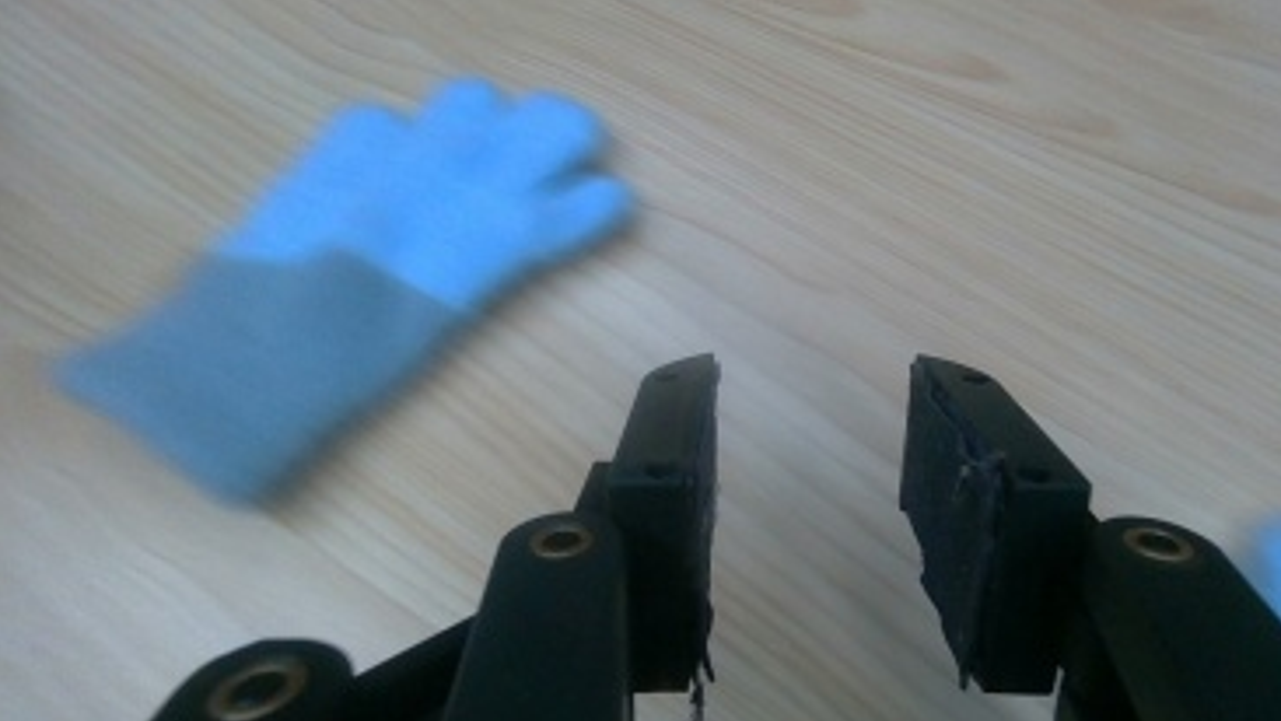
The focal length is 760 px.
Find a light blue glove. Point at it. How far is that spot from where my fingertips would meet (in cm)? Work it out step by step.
Where the fingertips would meet: at (797, 432), depth: about 11.2 cm
Light blue glove: at (432, 204), depth: about 18.8 cm
Forward = object depth - fingertip depth = 18.8 - 11.2 = 7.6 cm
Right of the fingertips: about -8.5 cm
Down from the fingertips: about -5.2 cm
Distance = sqrt(forward^2 + right^2 + down^2) = sqrt(7.6^2 + (-8.5)^2 + (-5.2)^2) = 12.5 cm
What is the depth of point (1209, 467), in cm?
17.4
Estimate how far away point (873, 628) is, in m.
0.16
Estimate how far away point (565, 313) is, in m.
0.19
